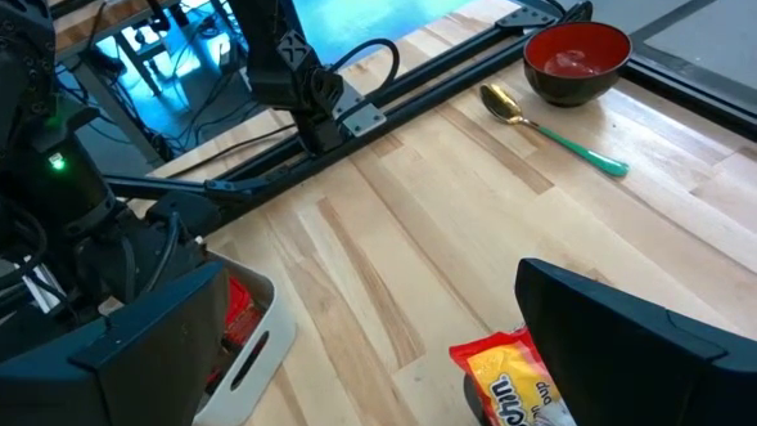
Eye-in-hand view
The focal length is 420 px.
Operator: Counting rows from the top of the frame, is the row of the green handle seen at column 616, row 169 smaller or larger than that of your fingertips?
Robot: smaller
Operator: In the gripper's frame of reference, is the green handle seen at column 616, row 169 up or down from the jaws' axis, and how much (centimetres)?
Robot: down 5.8
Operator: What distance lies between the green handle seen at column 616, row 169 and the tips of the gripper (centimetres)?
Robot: 44.7
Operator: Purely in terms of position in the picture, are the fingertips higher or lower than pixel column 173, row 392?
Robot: higher
